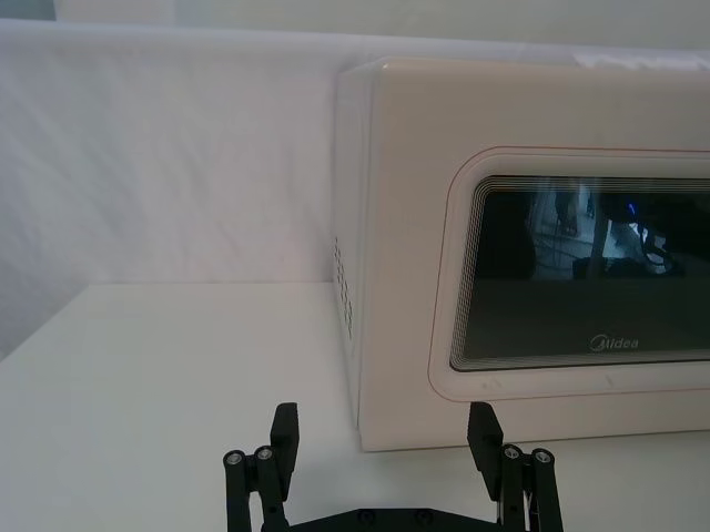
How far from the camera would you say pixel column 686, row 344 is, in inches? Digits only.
11.5
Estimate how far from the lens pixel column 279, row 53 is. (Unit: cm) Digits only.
46.5
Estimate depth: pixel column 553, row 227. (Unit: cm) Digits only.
24.9
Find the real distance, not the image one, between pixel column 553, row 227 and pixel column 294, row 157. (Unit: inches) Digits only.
13.5
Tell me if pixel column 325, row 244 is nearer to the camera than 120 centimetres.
yep
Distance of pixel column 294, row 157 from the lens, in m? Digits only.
0.516
